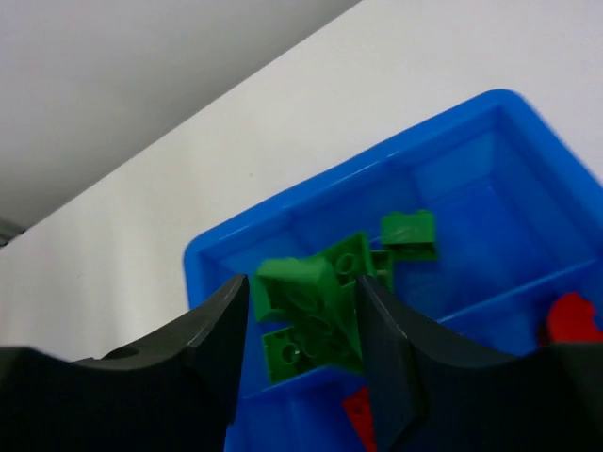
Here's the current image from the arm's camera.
1. Sideways, where's the blue tray at (x=515, y=204) compared to the fingertips in centimeters? No need to be exact. Number only. Use signs: + is left.
-13
2. What direction, left or right, puts the gripper in line with the green brick at (x=407, y=234)?
right
3. Quick one: depth of the green brick at (x=407, y=234) in centimeters? No need to be exact. Number only.
23
4. How far is the small red plastic brick at (x=570, y=320) from the end of the gripper fingers in centimeters? No need to be exact. Number only.
13
